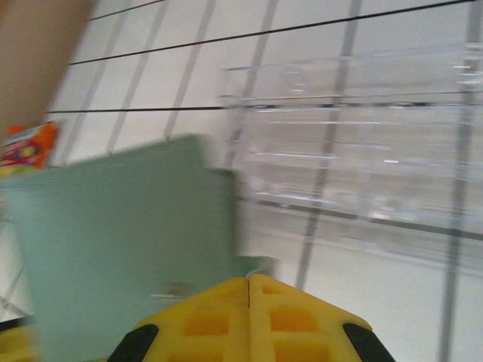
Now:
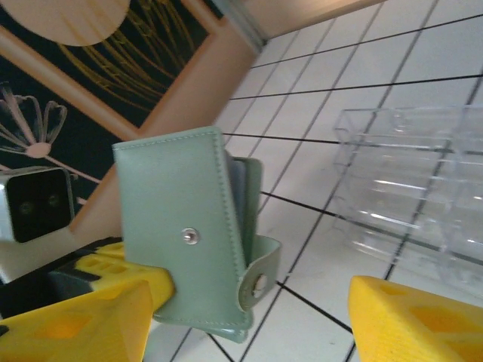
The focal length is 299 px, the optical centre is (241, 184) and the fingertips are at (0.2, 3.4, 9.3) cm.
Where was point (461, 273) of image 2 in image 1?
[382, 239]
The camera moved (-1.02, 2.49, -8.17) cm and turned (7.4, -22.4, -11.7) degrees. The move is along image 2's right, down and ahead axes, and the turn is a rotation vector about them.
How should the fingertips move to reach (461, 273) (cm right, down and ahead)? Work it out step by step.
In image 1: (382, 239)
Lens distortion: small
Without the rotation = (382, 239) rotated by (-7.4, 22.4, 11.7) degrees = (554, 361)
Disparity in x = 554 - 461 = 93 px
Pixels from centre = 554 - 241 = 313 px
Depth = (focal length * move right - pixels from centre * move ahead) / disparity = (299 * (-1.02) - 313 * (-8.17)) / 93 = (-304.98 - (-2557.21)) / 93 = 2252.23 / 93 = 24.2 cm
Right of the camera ≈ 18.0 cm
Down from the camera ≈ 7.4 cm
From the fingertips = (right, down, depth) - fingertips = (18.0, 7.4, 24.2) - (0.2, 3.4, 9.3) = (17.8, 4.0, 14.9) cm
Would the fingertips close on that exact spot? no
